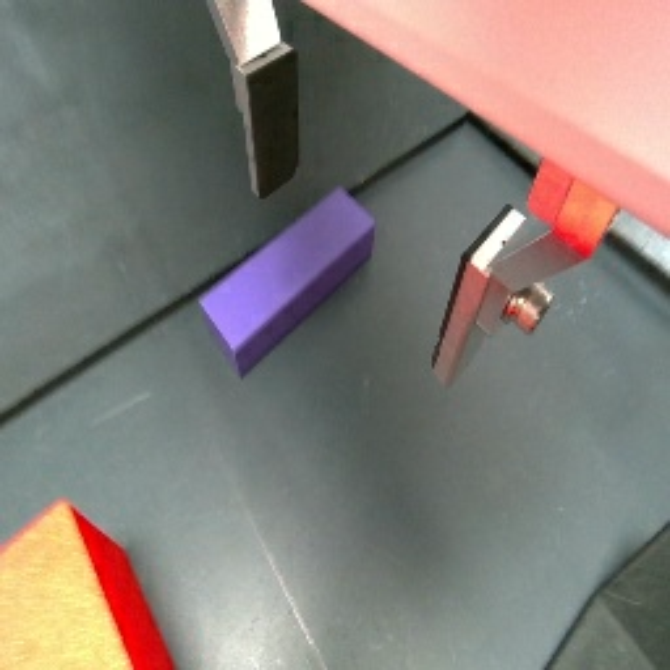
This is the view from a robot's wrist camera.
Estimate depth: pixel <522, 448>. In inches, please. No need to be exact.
The depth of pixel <522, 448> is 8 in.
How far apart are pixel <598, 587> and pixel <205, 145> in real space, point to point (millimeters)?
A string stretched from pixel <598, 587> to pixel <205, 145> would measure 248 mm.
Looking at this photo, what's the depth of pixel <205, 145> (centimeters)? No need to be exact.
From the lens, pixel <205, 145> is about 22 cm away.
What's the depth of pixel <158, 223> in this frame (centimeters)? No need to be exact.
Looking through the camera, pixel <158, 223> is about 22 cm away.
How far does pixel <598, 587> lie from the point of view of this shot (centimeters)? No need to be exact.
Pixel <598, 587> appears at a camera distance of 17 cm.
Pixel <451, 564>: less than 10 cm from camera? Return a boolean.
false
